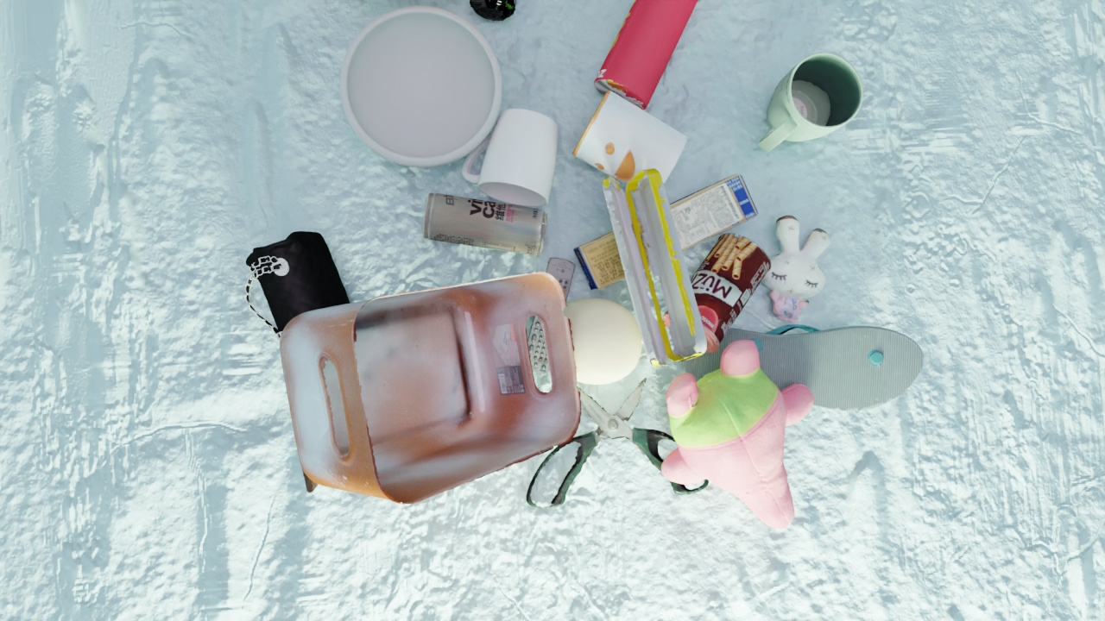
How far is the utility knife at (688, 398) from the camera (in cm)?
93.5
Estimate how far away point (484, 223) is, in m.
0.871
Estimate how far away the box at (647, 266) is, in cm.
84.1
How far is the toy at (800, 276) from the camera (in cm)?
93.0
